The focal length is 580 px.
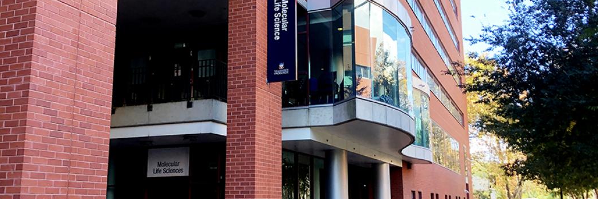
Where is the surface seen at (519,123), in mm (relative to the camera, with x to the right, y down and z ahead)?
(5924, 651, 15659)

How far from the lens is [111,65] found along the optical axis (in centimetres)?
687

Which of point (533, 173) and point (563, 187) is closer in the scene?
point (533, 173)

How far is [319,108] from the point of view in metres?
13.8

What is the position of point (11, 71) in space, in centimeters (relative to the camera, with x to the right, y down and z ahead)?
(-292, -29, 579)

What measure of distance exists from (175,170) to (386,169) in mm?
9438

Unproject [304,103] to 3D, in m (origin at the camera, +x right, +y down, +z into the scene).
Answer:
(0.12, 0.10, 14.15)

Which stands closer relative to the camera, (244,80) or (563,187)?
(244,80)

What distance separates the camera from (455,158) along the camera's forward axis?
39543mm

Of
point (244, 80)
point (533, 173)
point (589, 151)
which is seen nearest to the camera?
point (244, 80)

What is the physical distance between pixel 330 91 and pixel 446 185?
24.2 meters

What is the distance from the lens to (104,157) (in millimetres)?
6591

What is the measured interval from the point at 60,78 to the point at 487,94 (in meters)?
14.8

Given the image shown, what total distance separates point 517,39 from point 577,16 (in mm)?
1706

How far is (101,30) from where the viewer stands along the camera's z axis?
6.78 metres

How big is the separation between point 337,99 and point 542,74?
5.74 metres

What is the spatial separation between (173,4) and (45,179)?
29.4 ft

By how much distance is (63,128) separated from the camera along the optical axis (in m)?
6.03

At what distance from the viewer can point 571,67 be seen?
558 inches

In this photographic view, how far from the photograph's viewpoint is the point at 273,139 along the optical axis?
1121 cm

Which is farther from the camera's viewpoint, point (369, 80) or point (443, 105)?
point (443, 105)

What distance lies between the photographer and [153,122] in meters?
13.8

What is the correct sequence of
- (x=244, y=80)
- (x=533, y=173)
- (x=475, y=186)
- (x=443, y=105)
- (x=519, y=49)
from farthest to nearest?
(x=475, y=186), (x=443, y=105), (x=533, y=173), (x=519, y=49), (x=244, y=80)
